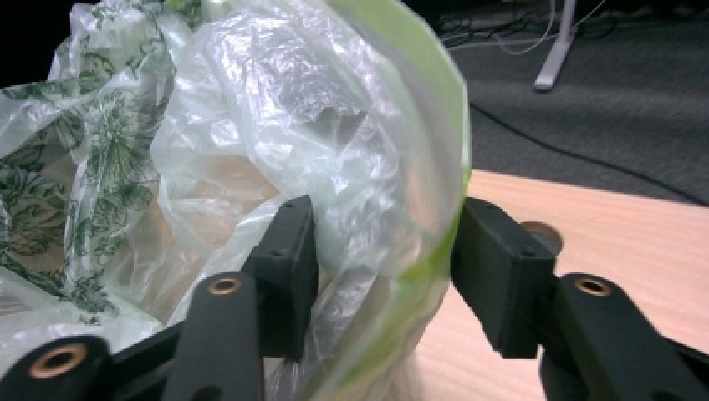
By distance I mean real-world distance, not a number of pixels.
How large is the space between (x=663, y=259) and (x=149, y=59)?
0.436 meters

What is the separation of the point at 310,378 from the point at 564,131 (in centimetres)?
150.5

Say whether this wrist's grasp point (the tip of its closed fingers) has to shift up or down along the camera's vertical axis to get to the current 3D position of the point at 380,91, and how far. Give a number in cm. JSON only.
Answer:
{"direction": "up", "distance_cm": 3.9}

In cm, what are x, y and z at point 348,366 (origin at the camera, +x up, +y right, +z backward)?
(-3.9, -0.1, -8.6)

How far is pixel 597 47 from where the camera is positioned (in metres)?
1.626

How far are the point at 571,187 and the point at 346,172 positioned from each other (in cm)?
38.9

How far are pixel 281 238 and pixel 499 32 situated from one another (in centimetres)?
216.4

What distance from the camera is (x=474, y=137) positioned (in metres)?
1.422

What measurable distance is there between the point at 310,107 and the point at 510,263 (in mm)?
77

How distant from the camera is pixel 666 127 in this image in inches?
48.70

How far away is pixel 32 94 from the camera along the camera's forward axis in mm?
195

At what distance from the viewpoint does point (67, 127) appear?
199mm

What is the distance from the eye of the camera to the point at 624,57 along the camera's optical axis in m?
1.536

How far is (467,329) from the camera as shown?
0.324 metres

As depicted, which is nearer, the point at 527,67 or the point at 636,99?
the point at 636,99

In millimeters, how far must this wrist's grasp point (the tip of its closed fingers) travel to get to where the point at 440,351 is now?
249

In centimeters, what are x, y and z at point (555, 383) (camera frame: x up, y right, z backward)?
(-3.4, 3.8, -6.7)

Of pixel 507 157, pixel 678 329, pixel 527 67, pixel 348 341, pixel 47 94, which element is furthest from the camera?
pixel 527 67

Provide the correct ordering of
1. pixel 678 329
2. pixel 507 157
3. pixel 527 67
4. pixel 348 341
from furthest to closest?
1. pixel 527 67
2. pixel 507 157
3. pixel 678 329
4. pixel 348 341

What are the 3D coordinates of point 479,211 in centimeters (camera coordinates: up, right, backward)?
(-0.3, 3.2, -9.2)

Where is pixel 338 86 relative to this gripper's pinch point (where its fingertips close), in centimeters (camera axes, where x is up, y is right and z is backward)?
(4.3, -1.4, -0.5)

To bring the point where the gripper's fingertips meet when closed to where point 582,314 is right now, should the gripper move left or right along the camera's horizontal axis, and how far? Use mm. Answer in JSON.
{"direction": "right", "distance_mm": 29}

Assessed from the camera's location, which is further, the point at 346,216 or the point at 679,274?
the point at 679,274

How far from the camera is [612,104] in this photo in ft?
4.478

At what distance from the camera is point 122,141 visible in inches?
7.83

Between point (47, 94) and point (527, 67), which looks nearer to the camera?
point (47, 94)

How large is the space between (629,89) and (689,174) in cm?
46.4
